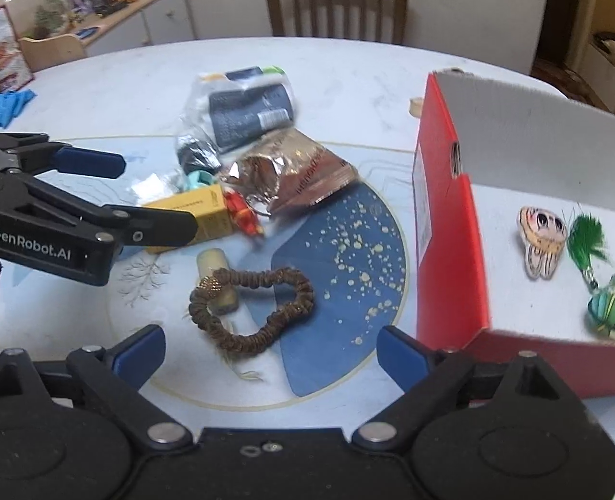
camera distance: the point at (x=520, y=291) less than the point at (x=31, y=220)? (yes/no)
No.
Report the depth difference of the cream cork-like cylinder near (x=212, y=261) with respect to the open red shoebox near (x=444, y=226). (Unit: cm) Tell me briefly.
It's 6.1 centimetres farther away.
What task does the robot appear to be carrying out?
The robot appears to be sorting small items from the table, possibly placing them into the open box.
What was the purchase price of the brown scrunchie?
The price of the scrunchie cannot be determined from the photo.
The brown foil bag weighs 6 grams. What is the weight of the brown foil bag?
The brown foil bag weighs 6 grams.
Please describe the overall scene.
Black robotic grippers with blue pads are positioned over a pale table with a circular design. Various small items, including packaging and a brown hair tie, lie on the table, and an open red box with a white interior stands on the right. Part of a wooden chair and some furniture are visible in the background.
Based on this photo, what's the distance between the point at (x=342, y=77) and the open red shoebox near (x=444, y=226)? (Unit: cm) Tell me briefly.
Estimated: 33.1 centimetres.
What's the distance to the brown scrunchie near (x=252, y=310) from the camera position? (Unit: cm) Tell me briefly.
That's 24.6 centimetres.
